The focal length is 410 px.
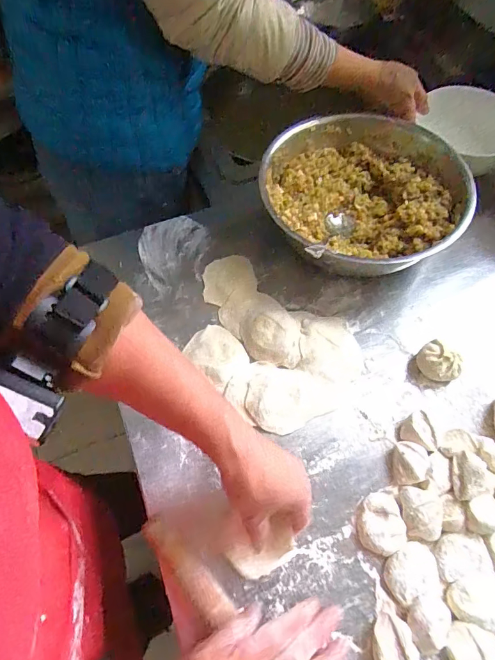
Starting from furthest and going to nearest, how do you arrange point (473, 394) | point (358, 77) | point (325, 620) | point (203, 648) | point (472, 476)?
point (358, 77)
point (473, 394)
point (472, 476)
point (325, 620)
point (203, 648)

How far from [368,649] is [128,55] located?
65.9cm

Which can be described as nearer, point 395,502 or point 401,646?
point 401,646

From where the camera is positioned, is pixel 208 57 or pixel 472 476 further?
pixel 208 57

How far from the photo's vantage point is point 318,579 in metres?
0.381

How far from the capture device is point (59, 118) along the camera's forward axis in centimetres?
53.7

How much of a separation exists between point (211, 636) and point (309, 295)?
0.366 metres

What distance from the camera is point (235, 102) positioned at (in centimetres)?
60.9

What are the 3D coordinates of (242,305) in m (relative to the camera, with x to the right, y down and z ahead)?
(-0.006, -0.031, 0.515)

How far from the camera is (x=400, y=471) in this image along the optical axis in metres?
0.412

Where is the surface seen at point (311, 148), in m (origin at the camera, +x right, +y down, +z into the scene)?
(0.089, -0.253, 0.575)

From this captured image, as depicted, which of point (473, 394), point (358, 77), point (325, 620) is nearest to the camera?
point (325, 620)

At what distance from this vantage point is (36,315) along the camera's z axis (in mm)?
254

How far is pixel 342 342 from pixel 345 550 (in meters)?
0.219

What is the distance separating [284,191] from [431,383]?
0.300 m

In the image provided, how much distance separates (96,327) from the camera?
0.891ft

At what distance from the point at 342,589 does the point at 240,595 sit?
3.66 inches

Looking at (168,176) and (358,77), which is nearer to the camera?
(358,77)

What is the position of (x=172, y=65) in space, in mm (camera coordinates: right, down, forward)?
(-95, -334, 522)

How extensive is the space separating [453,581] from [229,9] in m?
0.595

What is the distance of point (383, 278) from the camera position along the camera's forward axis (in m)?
0.535

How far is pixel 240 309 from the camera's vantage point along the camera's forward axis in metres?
0.512

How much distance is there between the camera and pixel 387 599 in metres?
0.370
